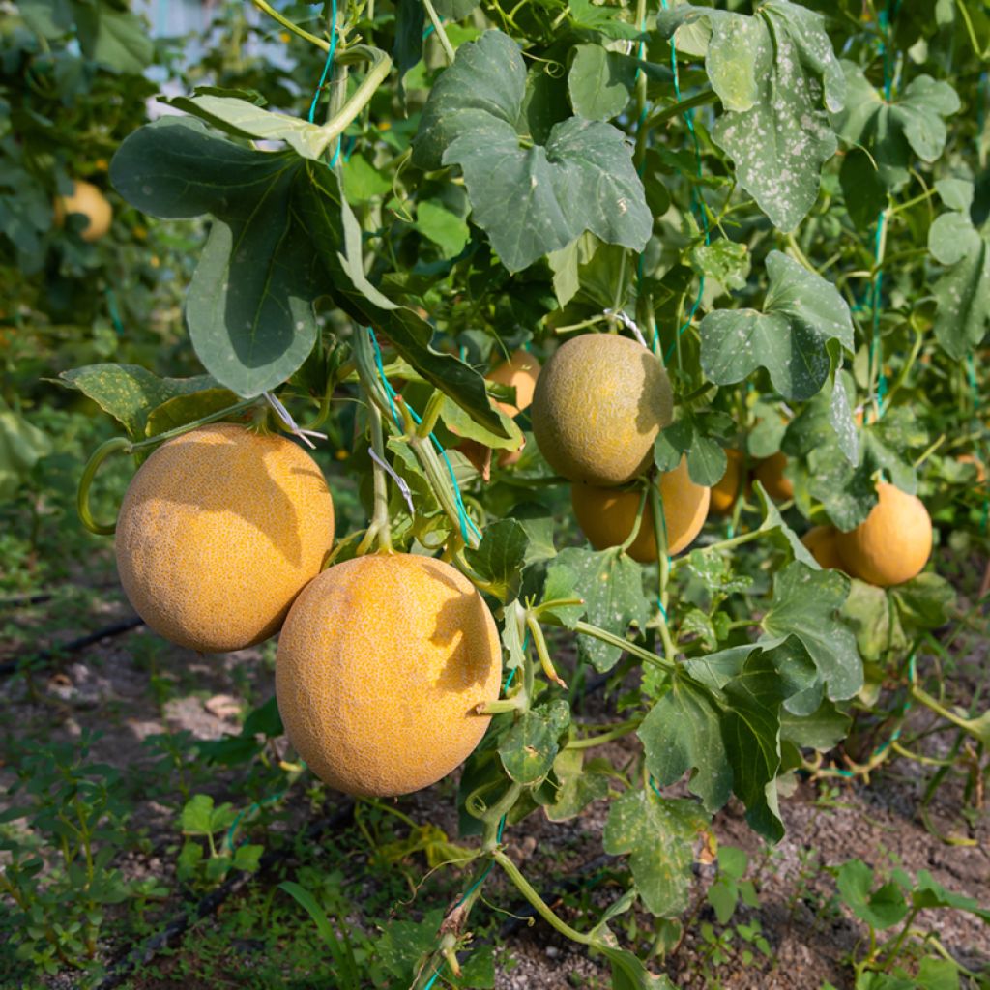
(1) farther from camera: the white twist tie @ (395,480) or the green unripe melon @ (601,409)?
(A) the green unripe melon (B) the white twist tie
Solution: A
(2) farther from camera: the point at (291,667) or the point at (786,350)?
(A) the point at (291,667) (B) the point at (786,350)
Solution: B
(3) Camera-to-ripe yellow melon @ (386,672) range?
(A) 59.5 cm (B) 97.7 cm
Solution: B
